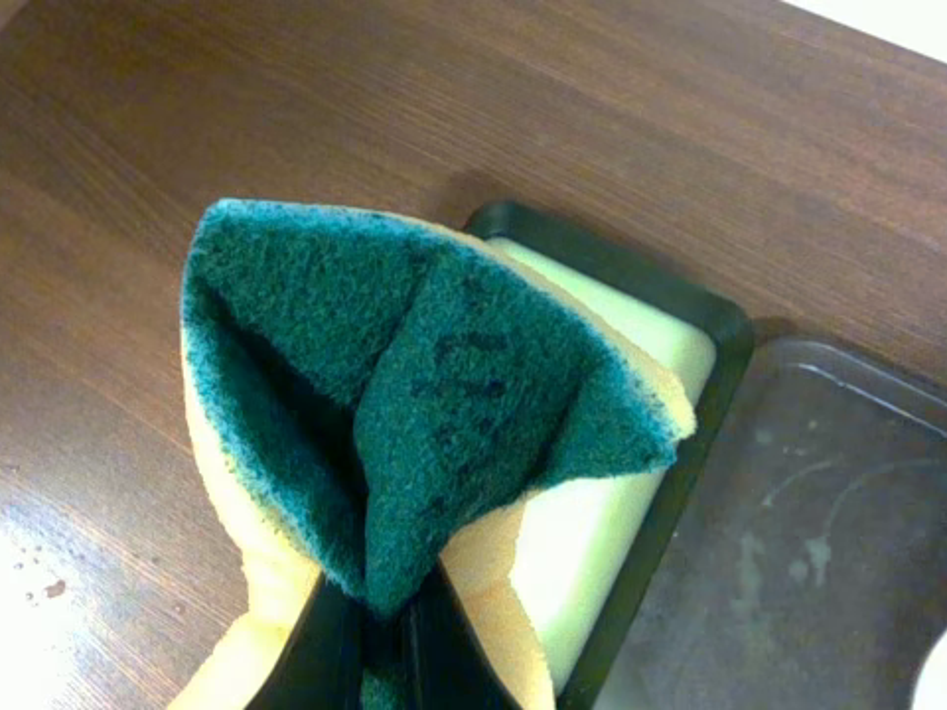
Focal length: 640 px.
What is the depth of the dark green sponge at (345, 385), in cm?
8.6
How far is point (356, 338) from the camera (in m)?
0.088
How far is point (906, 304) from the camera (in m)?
0.419
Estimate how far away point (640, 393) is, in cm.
8.7
